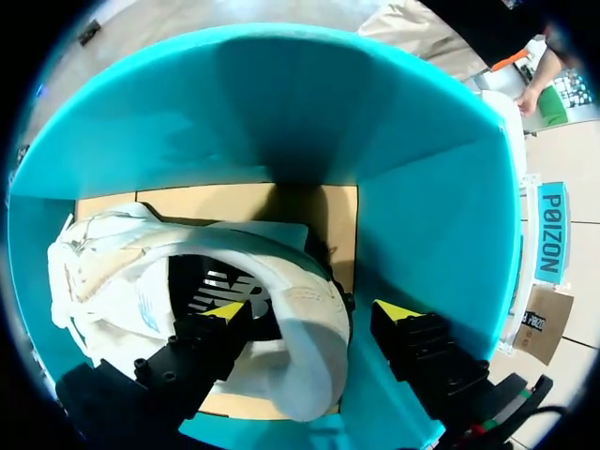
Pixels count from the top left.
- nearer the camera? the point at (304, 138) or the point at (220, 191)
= point at (304, 138)
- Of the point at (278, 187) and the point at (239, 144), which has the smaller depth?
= point at (239, 144)
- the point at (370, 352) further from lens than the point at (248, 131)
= yes
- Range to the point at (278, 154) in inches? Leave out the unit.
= 3.5
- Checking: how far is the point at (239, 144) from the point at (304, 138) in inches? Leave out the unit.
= 1.1
